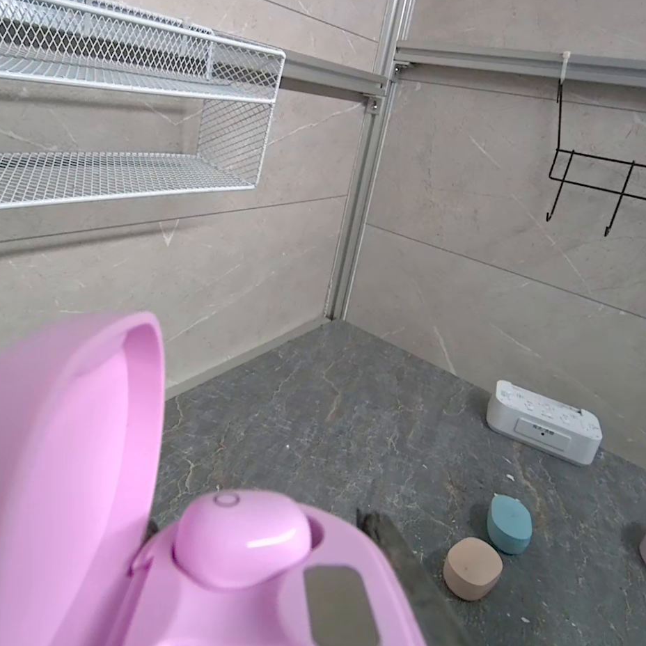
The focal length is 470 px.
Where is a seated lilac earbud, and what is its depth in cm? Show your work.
Pixel: (223, 562)
Endpoints: (174, 540), (310, 540)
Apparent span = 310 - 174 = 136 px
Actual span ~ 2.1 cm
Distance from the camera = focal length * actual span / apparent span = 470 * 2.1 / 136 = 7.3 cm
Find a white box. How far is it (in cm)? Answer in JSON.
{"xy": [534, 420], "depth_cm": 65.6}
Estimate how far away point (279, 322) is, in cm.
86.5
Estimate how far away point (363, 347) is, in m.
0.851
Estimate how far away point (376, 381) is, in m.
0.753
